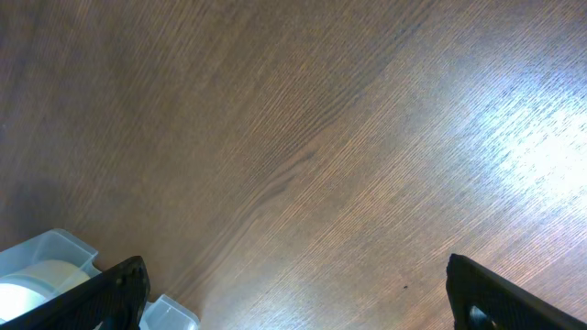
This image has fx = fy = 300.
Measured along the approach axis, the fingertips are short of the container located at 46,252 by 22.7 cm.
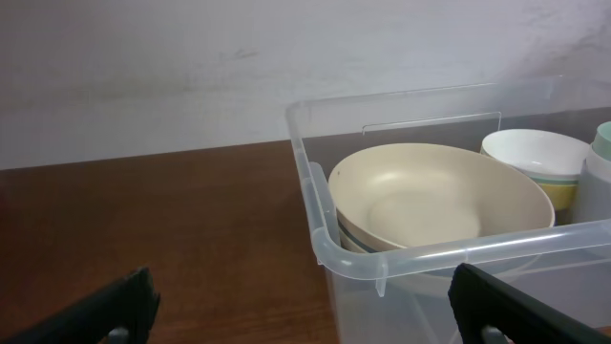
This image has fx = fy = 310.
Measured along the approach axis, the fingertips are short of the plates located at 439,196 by 25.1 cm.
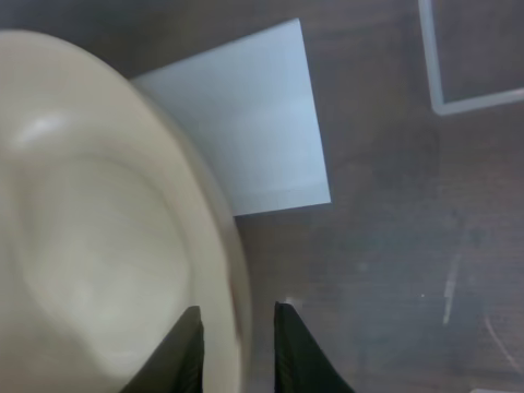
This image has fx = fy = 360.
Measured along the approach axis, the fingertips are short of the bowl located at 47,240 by 10.0 cm.
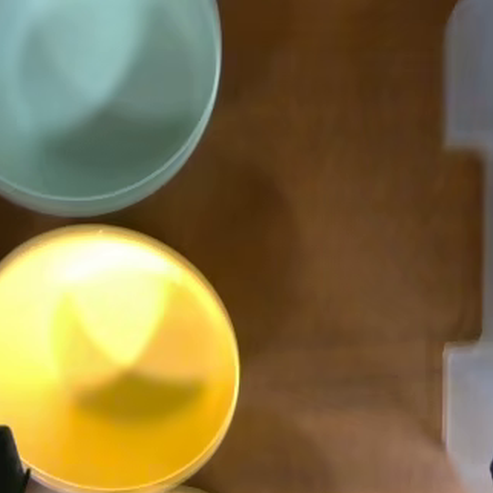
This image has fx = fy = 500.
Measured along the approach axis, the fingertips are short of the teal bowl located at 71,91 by 18.2 cm.
